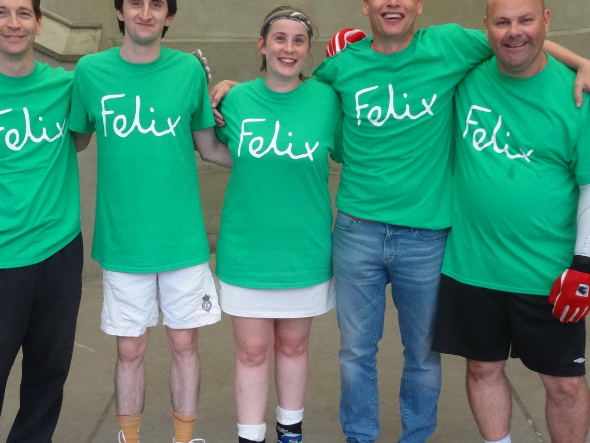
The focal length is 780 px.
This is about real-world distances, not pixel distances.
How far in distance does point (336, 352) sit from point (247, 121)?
1999mm

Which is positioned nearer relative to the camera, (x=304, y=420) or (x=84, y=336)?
(x=304, y=420)

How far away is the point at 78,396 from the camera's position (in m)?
3.72

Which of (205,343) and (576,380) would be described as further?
(205,343)

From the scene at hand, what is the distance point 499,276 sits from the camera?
2.59 metres

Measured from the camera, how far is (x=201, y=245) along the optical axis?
282 centimetres

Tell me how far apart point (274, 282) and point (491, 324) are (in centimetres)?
76

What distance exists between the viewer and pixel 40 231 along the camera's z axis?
2669 mm

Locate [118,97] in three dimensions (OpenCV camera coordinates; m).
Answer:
(-0.60, -0.42, 2.66)

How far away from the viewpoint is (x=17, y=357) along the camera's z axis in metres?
4.22

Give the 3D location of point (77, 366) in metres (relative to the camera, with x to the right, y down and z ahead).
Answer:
(-1.15, 0.76, 4.10)

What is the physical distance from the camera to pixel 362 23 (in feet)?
27.2

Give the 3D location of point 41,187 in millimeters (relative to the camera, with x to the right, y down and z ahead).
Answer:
(-863, -117, 2661)

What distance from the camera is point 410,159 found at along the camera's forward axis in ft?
8.92

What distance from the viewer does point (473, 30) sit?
9.10 ft

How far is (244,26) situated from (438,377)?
236 inches

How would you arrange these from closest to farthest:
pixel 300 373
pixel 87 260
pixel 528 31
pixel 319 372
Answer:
pixel 528 31 → pixel 300 373 → pixel 319 372 → pixel 87 260

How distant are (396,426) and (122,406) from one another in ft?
3.95

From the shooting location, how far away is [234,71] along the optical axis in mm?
8131

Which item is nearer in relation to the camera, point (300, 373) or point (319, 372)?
point (300, 373)

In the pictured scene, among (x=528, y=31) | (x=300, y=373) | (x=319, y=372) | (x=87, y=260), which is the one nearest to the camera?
(x=528, y=31)

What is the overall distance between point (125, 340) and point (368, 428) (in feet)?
3.25

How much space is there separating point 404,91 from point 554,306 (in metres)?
0.87
